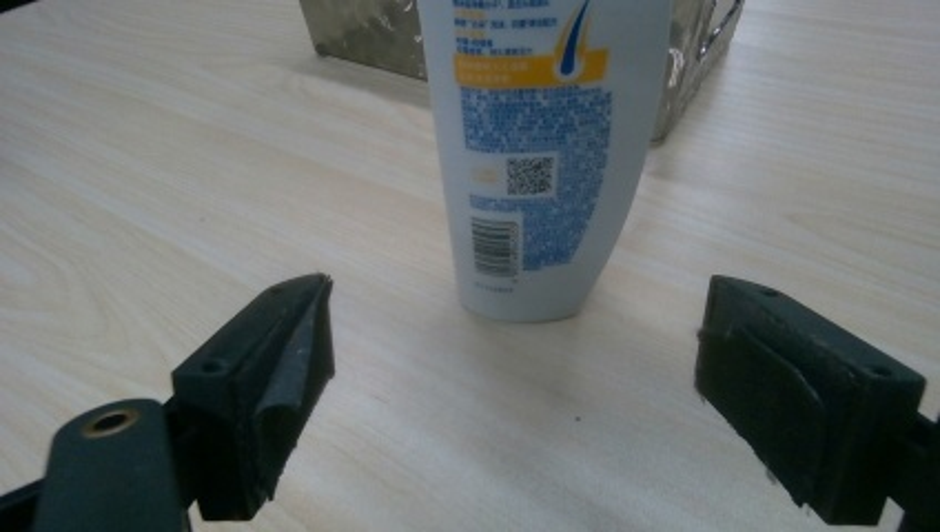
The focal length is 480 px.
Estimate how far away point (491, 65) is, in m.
0.109
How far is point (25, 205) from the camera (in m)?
0.258
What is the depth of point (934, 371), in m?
0.160
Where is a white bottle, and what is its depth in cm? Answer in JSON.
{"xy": [546, 67], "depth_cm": 10.8}
